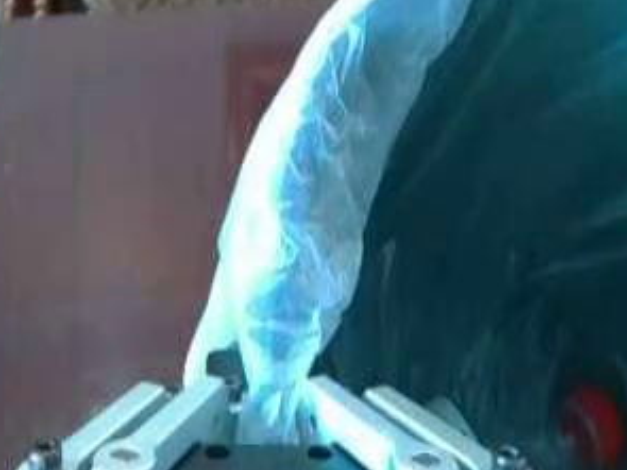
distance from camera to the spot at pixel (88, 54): 31.5 inches
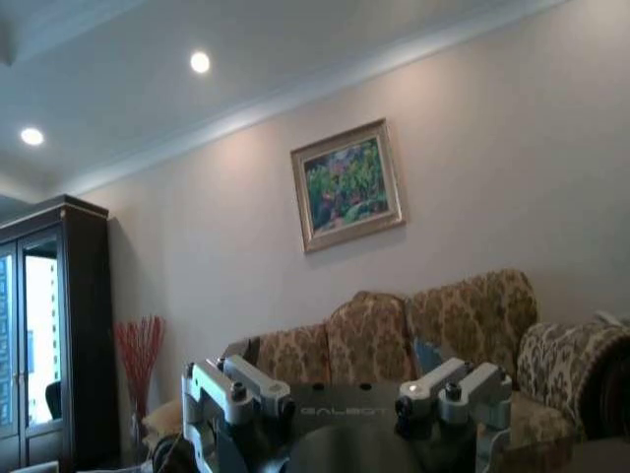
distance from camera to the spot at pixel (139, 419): 94.6 inches
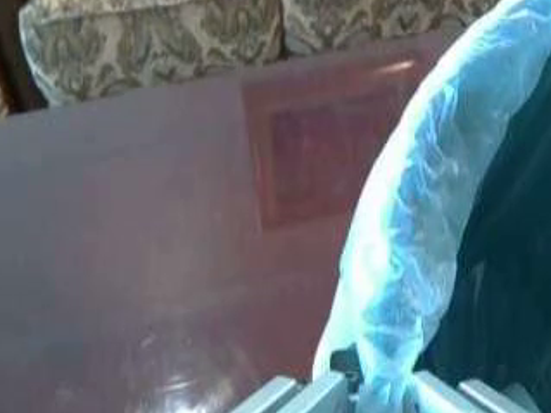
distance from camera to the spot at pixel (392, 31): 48.3 inches
